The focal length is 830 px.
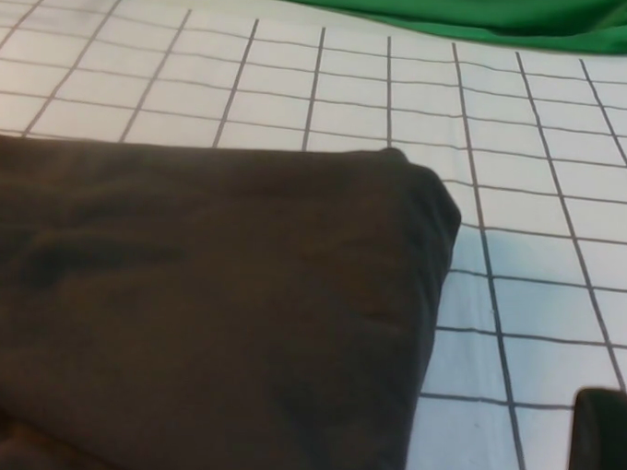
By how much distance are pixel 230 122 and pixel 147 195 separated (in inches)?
5.72

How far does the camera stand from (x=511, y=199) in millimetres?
442

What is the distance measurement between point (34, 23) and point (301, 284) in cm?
34.6

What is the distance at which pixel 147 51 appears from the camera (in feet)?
1.79

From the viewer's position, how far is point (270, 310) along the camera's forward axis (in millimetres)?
297

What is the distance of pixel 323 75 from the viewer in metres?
0.54

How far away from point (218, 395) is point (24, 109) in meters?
0.27

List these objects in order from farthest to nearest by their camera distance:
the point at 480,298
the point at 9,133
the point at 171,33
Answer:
the point at 171,33, the point at 9,133, the point at 480,298

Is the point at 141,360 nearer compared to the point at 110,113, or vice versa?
the point at 141,360

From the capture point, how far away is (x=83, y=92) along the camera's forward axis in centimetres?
49.8

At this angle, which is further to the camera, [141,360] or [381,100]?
[381,100]

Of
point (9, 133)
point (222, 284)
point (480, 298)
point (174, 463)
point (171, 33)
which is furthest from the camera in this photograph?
point (171, 33)

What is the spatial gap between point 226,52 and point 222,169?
0.709ft

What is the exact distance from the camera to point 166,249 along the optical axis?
0.32 meters

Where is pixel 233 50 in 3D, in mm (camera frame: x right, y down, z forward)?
(-52, -122, 562)

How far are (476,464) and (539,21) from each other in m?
0.42

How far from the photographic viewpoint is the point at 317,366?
0.918 ft

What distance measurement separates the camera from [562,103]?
0.54 metres

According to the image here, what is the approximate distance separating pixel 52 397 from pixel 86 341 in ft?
0.07

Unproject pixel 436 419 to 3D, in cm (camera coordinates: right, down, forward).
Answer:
(4.7, 7.1, 31.6)

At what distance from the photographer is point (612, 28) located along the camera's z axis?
61.5cm

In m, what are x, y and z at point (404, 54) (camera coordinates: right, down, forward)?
(0.063, -0.126, 0.580)

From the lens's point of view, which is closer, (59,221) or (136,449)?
(136,449)
